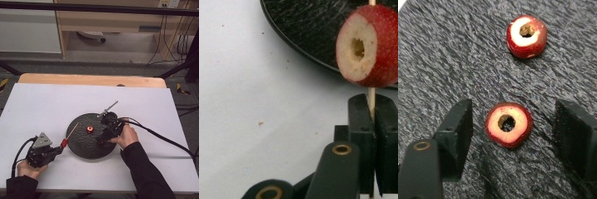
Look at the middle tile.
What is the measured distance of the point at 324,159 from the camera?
0.217 ft

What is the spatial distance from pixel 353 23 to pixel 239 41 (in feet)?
0.393

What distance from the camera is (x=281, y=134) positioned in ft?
0.455

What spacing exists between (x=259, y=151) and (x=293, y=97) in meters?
0.039

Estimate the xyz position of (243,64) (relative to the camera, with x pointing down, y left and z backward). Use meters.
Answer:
(-0.024, 0.037, -0.169)

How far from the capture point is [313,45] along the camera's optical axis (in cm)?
14.6

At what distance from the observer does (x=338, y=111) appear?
143 mm

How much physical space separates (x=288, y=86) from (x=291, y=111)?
0.019 meters

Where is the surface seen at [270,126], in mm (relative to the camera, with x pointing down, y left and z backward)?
(16, 16, -142)

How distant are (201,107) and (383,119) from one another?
11.6 centimetres

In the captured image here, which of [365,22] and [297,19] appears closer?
[365,22]

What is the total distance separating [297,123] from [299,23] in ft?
0.232

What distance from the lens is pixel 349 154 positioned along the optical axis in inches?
2.63

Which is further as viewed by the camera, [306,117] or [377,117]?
[306,117]

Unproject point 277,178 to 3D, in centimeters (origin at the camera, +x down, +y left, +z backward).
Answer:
(4.2, 1.1, -12.5)

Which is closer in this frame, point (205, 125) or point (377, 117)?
point (377, 117)

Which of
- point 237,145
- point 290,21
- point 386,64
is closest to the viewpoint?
point 386,64

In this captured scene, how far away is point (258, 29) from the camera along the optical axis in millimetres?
187

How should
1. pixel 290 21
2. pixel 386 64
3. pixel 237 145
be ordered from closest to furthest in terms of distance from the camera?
pixel 386 64 < pixel 237 145 < pixel 290 21

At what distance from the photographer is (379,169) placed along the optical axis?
7.5cm

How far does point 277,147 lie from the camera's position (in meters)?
0.134

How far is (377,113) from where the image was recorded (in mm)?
83

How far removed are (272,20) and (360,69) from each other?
0.314 ft
